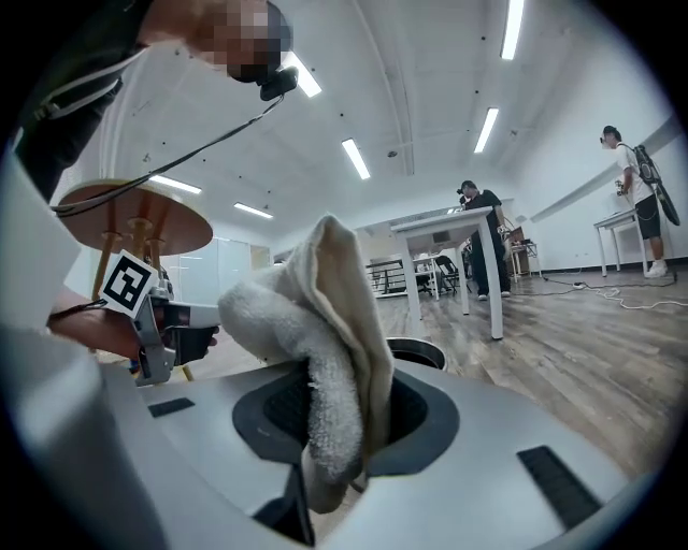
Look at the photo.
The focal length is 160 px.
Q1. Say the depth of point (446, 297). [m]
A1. 2.696 metres

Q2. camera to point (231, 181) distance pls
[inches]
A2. 134.7 inches

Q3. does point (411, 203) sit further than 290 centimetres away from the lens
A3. yes

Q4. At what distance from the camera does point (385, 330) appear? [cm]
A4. 146.7 centimetres

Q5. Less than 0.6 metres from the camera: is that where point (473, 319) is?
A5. no

